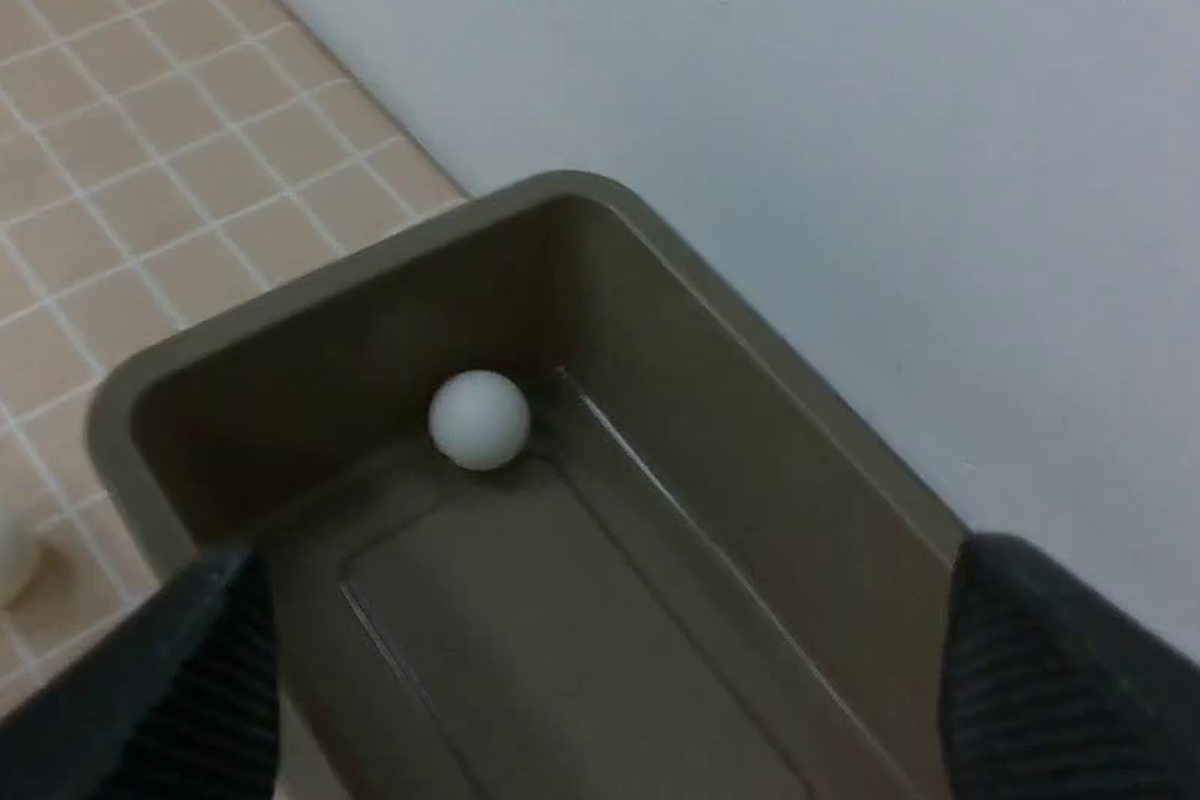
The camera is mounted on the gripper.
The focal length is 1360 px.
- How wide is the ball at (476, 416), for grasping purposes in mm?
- about 39 mm
